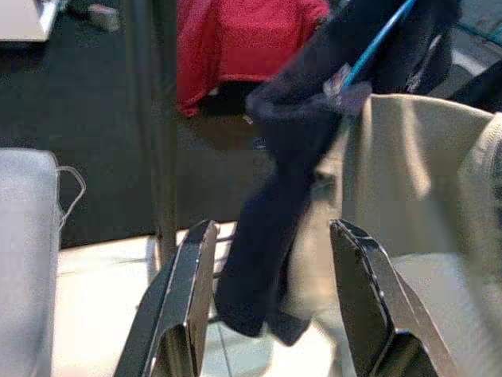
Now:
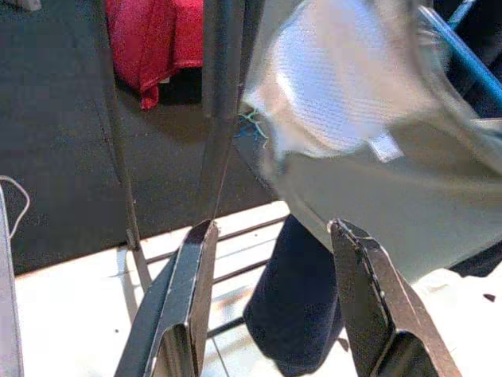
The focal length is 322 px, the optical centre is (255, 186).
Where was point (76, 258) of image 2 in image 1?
[111, 242]
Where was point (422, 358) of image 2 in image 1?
on the gripper
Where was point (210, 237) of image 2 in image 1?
on the gripper
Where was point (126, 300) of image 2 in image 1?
[145, 283]
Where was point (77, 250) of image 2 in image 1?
[113, 235]
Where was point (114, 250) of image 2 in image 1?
[146, 238]
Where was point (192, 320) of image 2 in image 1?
on the gripper
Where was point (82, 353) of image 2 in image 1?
[101, 321]
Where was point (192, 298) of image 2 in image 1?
on the gripper
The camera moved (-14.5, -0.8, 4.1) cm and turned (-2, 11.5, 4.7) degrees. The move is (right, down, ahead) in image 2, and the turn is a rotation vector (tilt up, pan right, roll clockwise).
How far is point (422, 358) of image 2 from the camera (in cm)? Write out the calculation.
Match in image 1: it moves with the camera, so can't triangulate
Depth ≈ 6.2 cm
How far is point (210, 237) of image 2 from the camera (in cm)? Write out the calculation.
Match in image 1: it moves with the camera, so can't triangulate
Depth ≈ 9.5 cm
